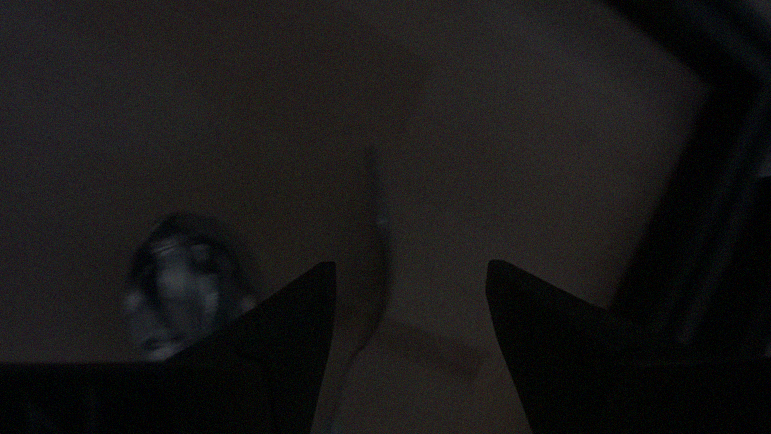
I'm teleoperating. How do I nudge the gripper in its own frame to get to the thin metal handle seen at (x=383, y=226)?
left: 0.4 inches, up: 0.2 inches, forward: 1.2 inches
